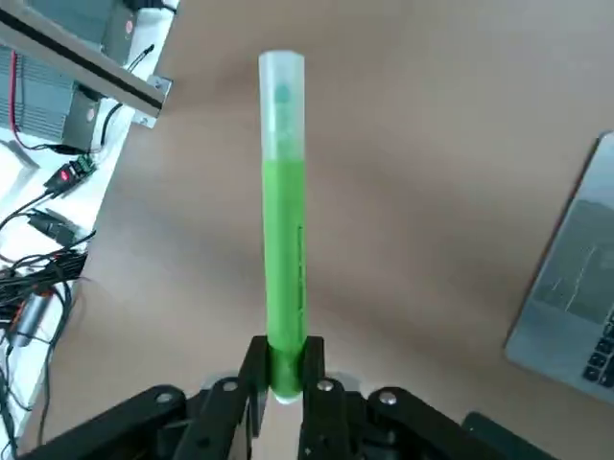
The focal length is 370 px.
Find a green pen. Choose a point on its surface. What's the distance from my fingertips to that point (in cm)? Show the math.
Where the fingertips would meet: pixel (289, 355), depth ≈ 15.6 cm
Green pen: pixel (285, 230), depth ≈ 13.0 cm
Ahead = object depth - fingertip depth = 13.0 - 15.6 = -2.6 cm
Right of the fingertips ≈ 0.0 cm
Down from the fingertips ≈ -5.2 cm
Straight-line distance = √(ahead² + right² + down²) = √((-2.6)² + 0.0² + (-5.2)²) = 5.8 cm
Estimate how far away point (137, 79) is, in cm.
49.9
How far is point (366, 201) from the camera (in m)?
0.508
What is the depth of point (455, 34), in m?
0.484
